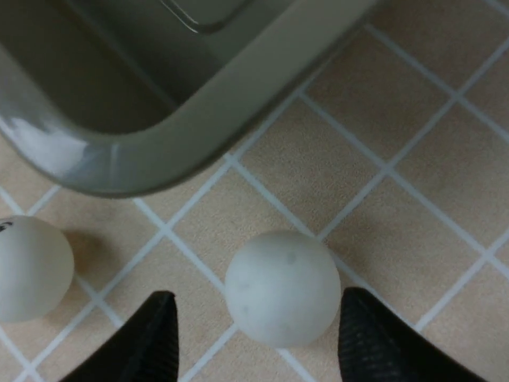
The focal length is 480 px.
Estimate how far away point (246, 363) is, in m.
0.185
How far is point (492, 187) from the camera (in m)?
0.182
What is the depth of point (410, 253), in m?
0.182
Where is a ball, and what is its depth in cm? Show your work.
Pixel: (15, 263)
Opposite edges: (15, 216), (15, 321)
Span in pixels = 321 - 216 = 105 px
Actual span ~ 3.8 cm
Distance = focal length * actual span / span in pixels = 480 * 3.8 / 105 = 17.4 cm
